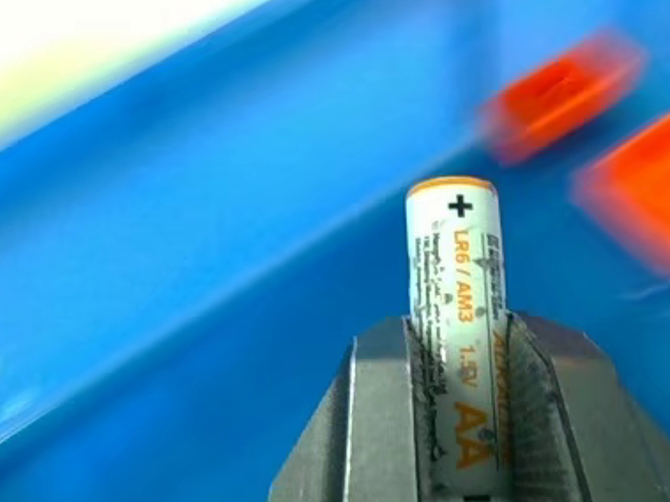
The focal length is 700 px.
<question>Tell me how far into the scene pixel (456,30) sits, measured from the camera.</question>
<answer>roughly 6.4 in</answer>
<question>How far off is pixel (416,324) from whoever took this picture?</question>
<answer>roughly 3.8 in</answer>
<question>Compute the depth of the silvery-white AA battery at (456,273) in camera coordinates.</question>
<answer>roughly 3.9 in</answer>
<question>What's the z-distance of pixel (601,400) from the camera?</question>
<answer>roughly 2.8 in</answer>
<question>Which is nearest the camera out of pixel (646,471) and pixel (460,395)?</question>
<answer>pixel (646,471)</answer>
<question>Kindly provide the distance between the silvery-white AA battery at (456,273) and pixel (646,471).</question>
<answer>roughly 1.6 in</answer>
